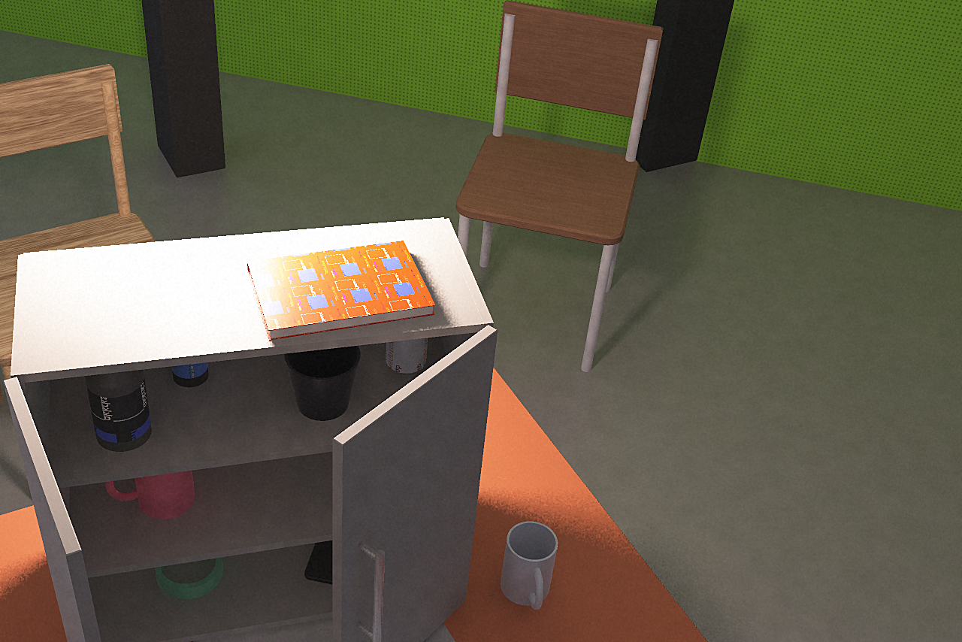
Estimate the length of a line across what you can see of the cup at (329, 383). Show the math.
Real size: about 7.3 cm
Endpoints: (292, 388), (353, 381)
Apparent size = sqrt((353 - 292)^2 + (388 - 381)^2) = 61 px
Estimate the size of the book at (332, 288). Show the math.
Real size: about 19.1 cm
Endpoints: (257, 300), (420, 275)
Apparent size = sqrt((420 - 257)^2 + (300 - 275)^2) = 165 px
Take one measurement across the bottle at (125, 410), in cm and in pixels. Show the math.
Real size: about 6.2 cm
Endpoints: (92, 415), (148, 407)
Apparent size = sqrt((148 - 92)^2 + (415 - 407)^2) = 57 px
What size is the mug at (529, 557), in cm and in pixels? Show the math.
Real size: about 11.8 cm
Endpoints: (520, 605), (536, 522)
Apparent size = sqrt((536 - 520)^2 + (605 - 522)^2) = 85 px
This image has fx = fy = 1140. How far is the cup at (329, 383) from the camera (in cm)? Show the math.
Distance = focal length * real size / apparent size = 1140 * 7.3 / 61 = 136.4 cm
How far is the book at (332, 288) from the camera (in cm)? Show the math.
Distance = focal length * real size / apparent size = 1140 * 19.1 / 165 = 132.0 cm
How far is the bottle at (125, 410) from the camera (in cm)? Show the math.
Distance = focal length * real size / apparent size = 1140 * 6.2 / 57 = 124.0 cm
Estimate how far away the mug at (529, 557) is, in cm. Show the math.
Distance = focal length * real size / apparent size = 1140 * 11.8 / 85 = 158.3 cm
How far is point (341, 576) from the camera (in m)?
1.27
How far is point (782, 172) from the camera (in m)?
4.05
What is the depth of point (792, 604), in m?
2.60
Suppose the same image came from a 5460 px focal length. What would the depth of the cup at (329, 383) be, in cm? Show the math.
Distance = focal length * real size / apparent size = 5460 * 7.3 / 61 = 653.4 cm
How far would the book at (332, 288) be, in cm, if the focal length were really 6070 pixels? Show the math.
Distance = focal length * real size / apparent size = 6070 * 19.1 / 165 = 702.6 cm
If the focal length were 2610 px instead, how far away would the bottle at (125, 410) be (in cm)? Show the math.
Distance = focal length * real size / apparent size = 2610 * 6.2 / 57 = 283.9 cm
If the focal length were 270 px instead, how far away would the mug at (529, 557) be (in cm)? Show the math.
Distance = focal length * real size / apparent size = 270 * 11.8 / 85 = 37.5 cm
